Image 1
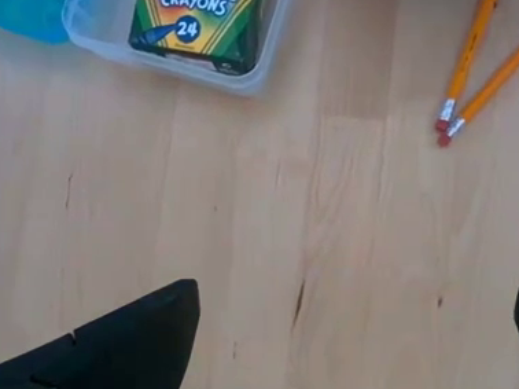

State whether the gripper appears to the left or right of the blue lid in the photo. right
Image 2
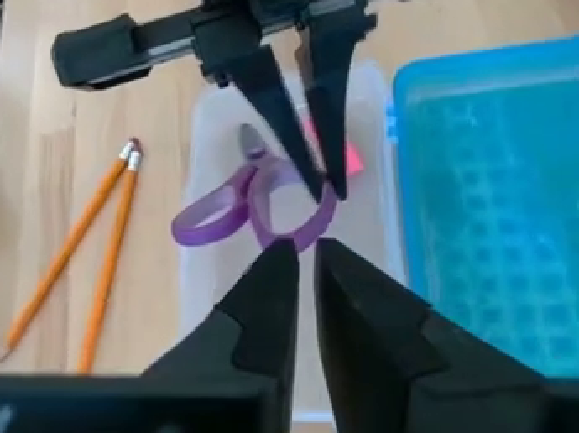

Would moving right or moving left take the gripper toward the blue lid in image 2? right
